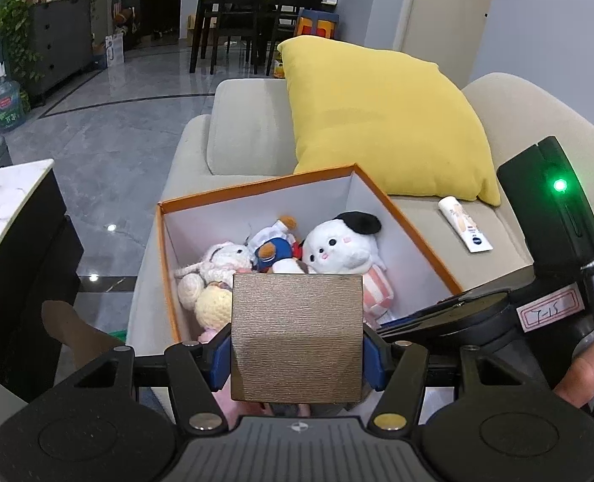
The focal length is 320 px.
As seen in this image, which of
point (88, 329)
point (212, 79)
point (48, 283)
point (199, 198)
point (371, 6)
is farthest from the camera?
point (212, 79)

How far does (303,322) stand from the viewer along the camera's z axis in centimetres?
12.4

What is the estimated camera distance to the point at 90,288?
76.0cm

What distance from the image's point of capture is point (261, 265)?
0.983 ft

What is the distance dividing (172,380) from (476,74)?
1.169m

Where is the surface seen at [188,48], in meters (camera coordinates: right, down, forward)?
(-1.234, -2.210, 2.978)

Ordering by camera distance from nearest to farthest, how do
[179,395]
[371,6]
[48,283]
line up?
[179,395] < [48,283] < [371,6]

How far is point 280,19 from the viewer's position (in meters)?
2.270

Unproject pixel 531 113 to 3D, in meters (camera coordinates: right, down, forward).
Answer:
(0.488, -0.277, 0.492)

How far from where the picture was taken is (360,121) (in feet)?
1.566

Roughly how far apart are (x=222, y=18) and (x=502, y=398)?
2879mm

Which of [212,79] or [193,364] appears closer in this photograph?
[193,364]

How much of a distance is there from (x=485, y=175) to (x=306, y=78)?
1.241ft

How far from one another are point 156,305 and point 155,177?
3.136 feet

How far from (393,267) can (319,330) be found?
0.660 ft

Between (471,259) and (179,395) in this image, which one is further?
(471,259)

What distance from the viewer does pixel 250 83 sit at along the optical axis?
646 millimetres

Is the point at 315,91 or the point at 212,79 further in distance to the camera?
the point at 212,79

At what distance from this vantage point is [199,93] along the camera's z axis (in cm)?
190.5

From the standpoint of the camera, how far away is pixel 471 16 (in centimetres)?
135.4

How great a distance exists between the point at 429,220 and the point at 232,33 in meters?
2.525

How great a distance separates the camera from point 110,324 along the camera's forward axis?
695 millimetres

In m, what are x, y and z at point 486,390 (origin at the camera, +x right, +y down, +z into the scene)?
(0.048, 0.037, 0.063)
